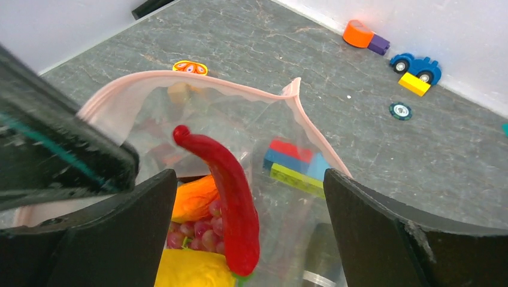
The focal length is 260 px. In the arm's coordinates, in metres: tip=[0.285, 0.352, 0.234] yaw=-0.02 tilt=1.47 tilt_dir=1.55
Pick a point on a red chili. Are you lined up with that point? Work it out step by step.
Red chili: at (242, 256)
Where the gripper would land if lowered vertically: (246, 250)
Gap right in the image: about -0.003 m
Gap up in the image: about -0.029 m
Image right, in the arm's axes = (cos(yaw), sin(yaw)) = (cos(-0.02), sin(-0.02)) = (1.000, -0.020)
Image up, in the arm's axes = (-sin(yaw), cos(yaw)) = (0.020, 1.000)
Move = gap right * image right + gap up * image up = -0.003 * (1.000, -0.020) + (-0.029) * (0.020, 1.000) = (-0.004, -0.029) m
Goal = tip + move = (0.285, 0.352) + (-0.004, -0.029) = (0.281, 0.323) m
Length of the move = sqrt((-0.004)^2 + (-0.029)^2) = 0.029 m
Lined up (within 0.02 m)? 0.029 >= 0.02, so no
